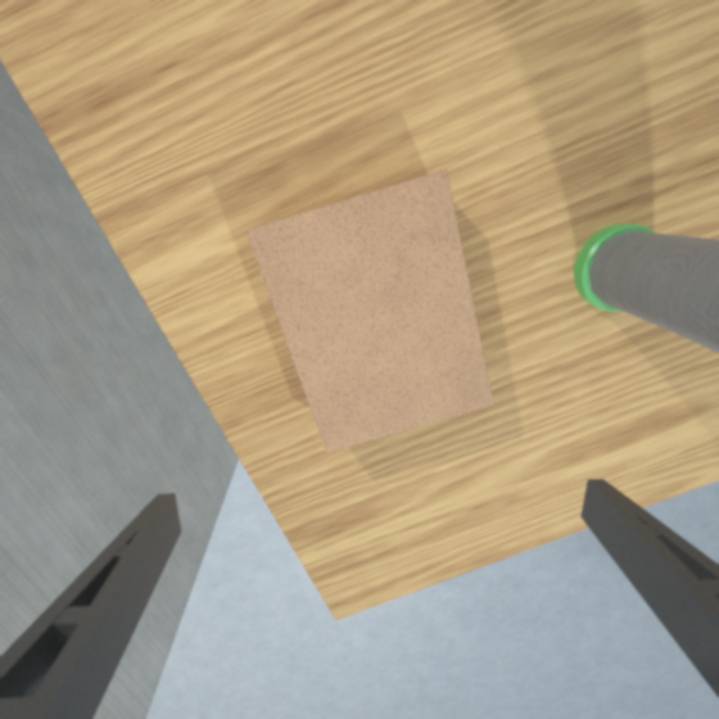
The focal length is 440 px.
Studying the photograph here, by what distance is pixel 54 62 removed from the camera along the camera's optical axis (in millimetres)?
388

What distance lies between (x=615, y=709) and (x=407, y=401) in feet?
7.704

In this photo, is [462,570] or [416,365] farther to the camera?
[462,570]

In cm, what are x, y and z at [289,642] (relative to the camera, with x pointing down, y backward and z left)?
(106.9, -167.7, 26.4)

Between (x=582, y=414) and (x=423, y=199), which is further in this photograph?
(x=582, y=414)

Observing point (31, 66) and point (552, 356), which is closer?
point (31, 66)

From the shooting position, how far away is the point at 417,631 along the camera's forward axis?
1.697 meters

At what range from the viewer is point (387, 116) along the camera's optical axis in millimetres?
417

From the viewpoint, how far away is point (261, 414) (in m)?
0.511

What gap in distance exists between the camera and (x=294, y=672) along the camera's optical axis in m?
1.730

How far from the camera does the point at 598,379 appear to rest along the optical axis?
52.3cm

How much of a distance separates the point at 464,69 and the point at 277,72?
0.170 metres

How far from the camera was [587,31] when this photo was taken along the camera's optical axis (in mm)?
405

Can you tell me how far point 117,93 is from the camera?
398 millimetres

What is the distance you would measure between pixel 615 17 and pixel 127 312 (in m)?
0.975

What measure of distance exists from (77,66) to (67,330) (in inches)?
20.23

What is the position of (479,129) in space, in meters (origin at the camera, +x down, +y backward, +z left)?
(-0.221, -0.426, -0.115)

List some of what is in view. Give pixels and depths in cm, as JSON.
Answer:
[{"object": "box", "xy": [378, 310], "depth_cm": 40.2}]
